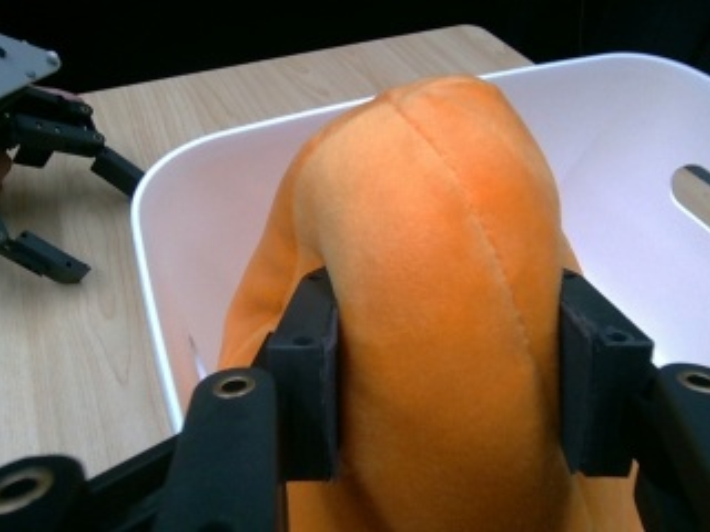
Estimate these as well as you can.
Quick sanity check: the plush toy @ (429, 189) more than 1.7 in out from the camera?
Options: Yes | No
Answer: Yes
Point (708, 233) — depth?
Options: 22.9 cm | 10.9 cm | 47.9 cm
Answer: 22.9 cm
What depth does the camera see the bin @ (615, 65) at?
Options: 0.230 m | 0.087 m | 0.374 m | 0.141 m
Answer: 0.230 m
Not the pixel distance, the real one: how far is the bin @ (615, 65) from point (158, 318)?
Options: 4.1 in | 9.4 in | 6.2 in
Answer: 9.4 in
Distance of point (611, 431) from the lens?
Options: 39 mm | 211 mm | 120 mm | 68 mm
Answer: 68 mm
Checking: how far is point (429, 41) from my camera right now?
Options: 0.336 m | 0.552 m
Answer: 0.552 m
